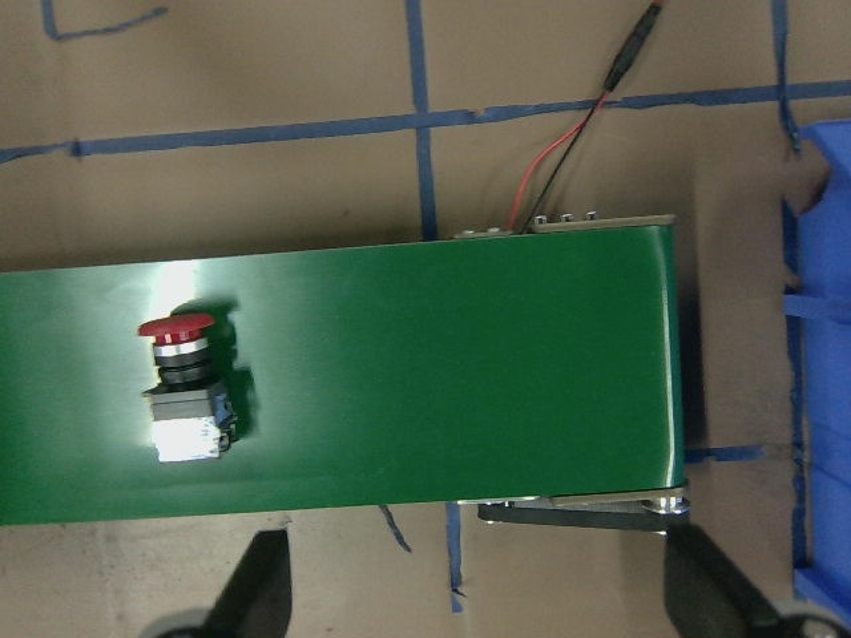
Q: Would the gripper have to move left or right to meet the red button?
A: Left.
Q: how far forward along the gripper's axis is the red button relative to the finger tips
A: 7.1 inches.
